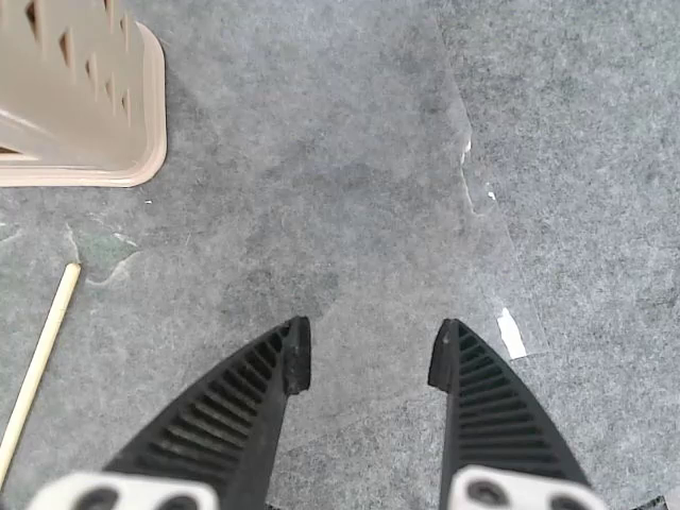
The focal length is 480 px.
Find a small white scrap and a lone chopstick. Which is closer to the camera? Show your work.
Small white scrap: pixel (510, 333), depth: about 24.0 cm
Lone chopstick: pixel (43, 362), depth: about 21.1 cm
Comparison: 21.1 < 24.0
Closer: lone chopstick
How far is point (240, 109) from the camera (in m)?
0.223
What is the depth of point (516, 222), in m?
0.240
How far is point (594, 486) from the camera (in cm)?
24.6
